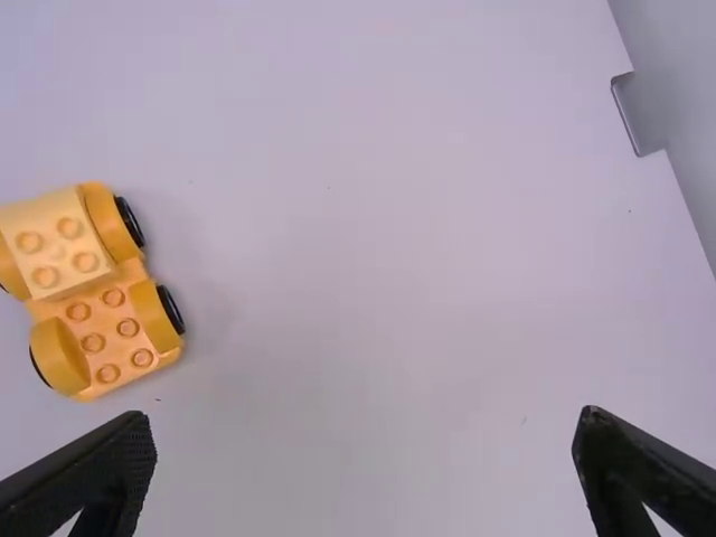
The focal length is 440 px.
Say the depth of the spot at pixel x=403, y=484. Use a full sentence.
The distance from the camera to the spot at pixel x=403, y=484 comes out to 25.6 centimetres.
closer one? the yellow car located at x=92, y=292 / the spot at pixel x=272, y=152
Use a full sentence.
Of the two, the yellow car located at x=92, y=292 and the spot at pixel x=272, y=152, the one nearest the camera is the yellow car located at x=92, y=292.
Estimate how far from the lens the spot at pixel x=88, y=412 is. Use a full sentence.
The camera sees the spot at pixel x=88, y=412 at a depth of 21.5 centimetres.
Estimate the distance from the camera to the spot at pixel x=195, y=471. Use a full sentence.
The spot at pixel x=195, y=471 has a depth from the camera of 22.6 centimetres.
For this image, determine the depth of the spot at pixel x=478, y=71. Use a full sentence.
The camera depth at the spot at pixel x=478, y=71 is 30.1 centimetres.
